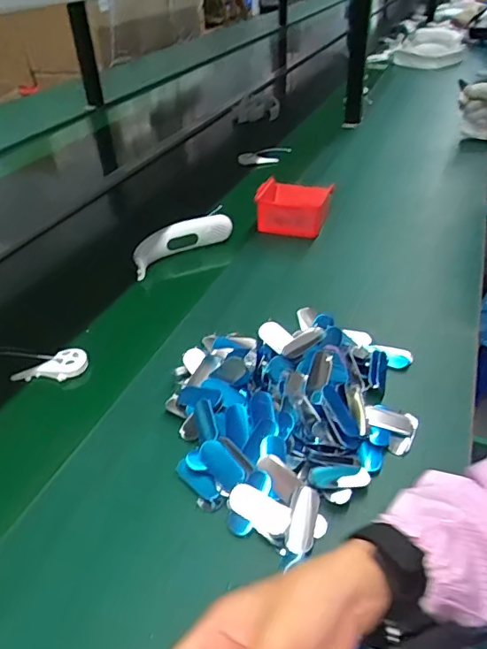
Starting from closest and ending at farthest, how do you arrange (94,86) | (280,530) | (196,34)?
1. (280,530)
2. (94,86)
3. (196,34)

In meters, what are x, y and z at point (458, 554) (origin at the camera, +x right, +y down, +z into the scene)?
(0.145, 0.156, 0.336)

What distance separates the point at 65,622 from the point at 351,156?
1121mm

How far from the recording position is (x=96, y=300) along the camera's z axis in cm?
191.2

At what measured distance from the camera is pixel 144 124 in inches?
107.62

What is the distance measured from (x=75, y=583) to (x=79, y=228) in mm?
1427

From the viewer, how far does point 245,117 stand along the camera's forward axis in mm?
1488

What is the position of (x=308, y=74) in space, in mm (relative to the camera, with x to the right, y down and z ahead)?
(320, -1230, 2439)

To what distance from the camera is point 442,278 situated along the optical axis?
89.8 cm

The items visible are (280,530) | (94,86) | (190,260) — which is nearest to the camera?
(280,530)

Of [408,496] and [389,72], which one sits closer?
[408,496]

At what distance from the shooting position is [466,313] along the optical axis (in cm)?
66.8

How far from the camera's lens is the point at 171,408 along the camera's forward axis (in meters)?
0.559

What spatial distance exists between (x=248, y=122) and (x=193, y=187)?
257 millimetres

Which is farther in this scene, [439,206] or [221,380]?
[439,206]

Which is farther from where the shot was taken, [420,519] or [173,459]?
[173,459]

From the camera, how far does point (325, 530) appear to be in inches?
17.50

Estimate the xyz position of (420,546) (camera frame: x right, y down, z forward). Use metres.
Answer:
(0.118, 0.149, 0.332)

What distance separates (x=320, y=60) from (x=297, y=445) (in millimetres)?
2335

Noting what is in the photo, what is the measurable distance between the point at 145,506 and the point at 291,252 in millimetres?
551

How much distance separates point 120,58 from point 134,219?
132.0cm

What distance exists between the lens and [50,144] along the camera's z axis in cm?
236.8

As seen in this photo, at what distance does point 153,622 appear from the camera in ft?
1.317
